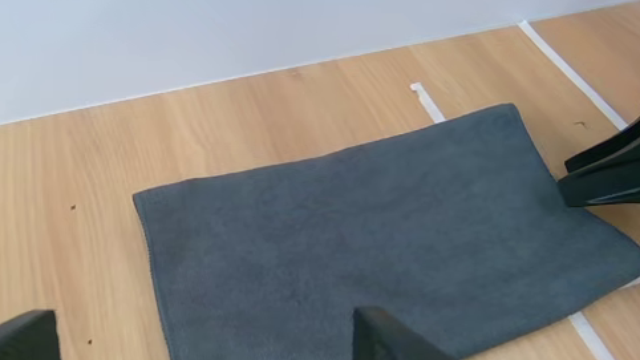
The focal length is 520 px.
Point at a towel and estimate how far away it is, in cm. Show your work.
Location: (373, 251)
Edges: (160, 318), (593, 215)
Apparent size = √((593 − 160)² + (318 − 215)²) = 445 px
Actual size ≈ 34.8 cm
Depth = focal length × actual size ÷ apparent size = 520 × 34.8 ÷ 445 = 40.7 cm
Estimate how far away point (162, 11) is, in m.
0.439
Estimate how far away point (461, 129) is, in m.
0.460
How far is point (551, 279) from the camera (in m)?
0.380
